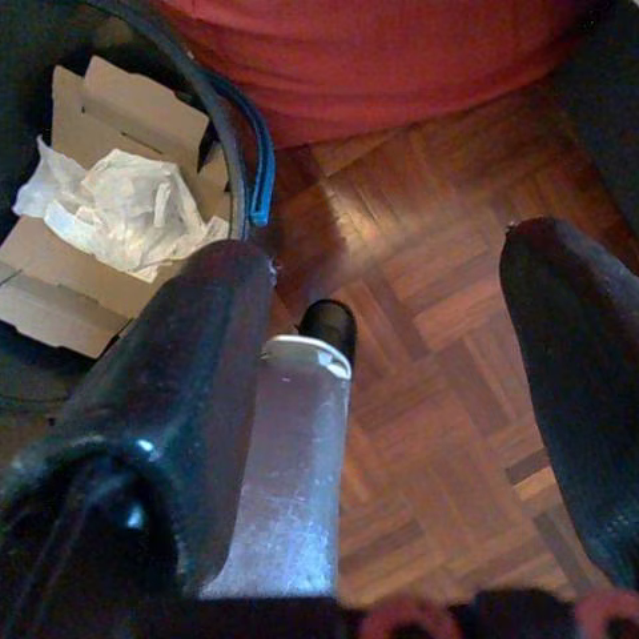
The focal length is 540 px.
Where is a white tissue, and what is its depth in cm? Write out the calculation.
Pixel: (127, 212)
Edge pixels: (101, 261), (144, 159)
Apparent size = √((144 - 101)² + (261 - 159)²) = 111 px
Real size ≈ 10.7 cm
Distance = focal length · real size / apparent size = 540 · 10.7 / 111 = 52.1 cm
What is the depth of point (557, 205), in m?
0.612
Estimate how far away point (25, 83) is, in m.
0.463
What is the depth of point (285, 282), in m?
0.650
